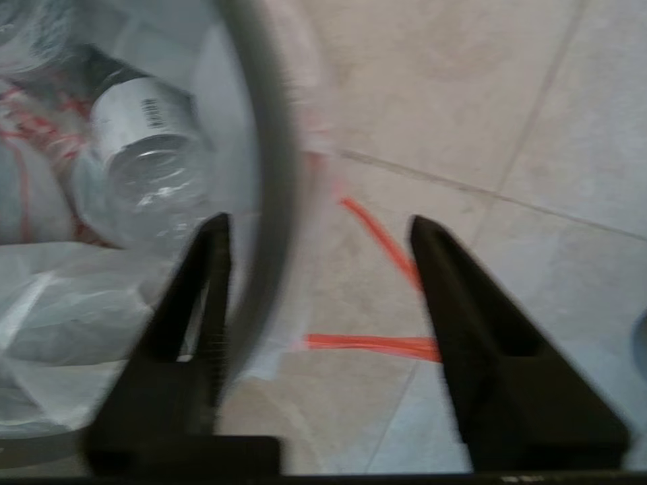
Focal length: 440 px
distance from camera to the point at [257, 93]? Tell me briefly.
Answer:
Somewhere near 5.0 inches.
Which of the bin @ [276, 168] or the point at [398, 422] is the shorter distance from the camera? Tell me briefly.
Answer:
Looks like the bin @ [276, 168].
For the point at [419, 447] and the point at [541, 115], how much farther from the camera is the first? Tell me briefly.
Answer:
That's about 5.7 inches.
The point at [11, 278] to the bin @ [276, 168], how far? Tell me briefly.
Answer:
That's roughly 6.4 inches.
Where along the depth axis is the point at [11, 278], counting from the camera? Tell me briefly.
Answer:
The camera is 8.1 inches from the point at [11, 278].
What's the distance to the point at [146, 240] from the camera position? Tell me briefly.
Answer:
9.4 inches.
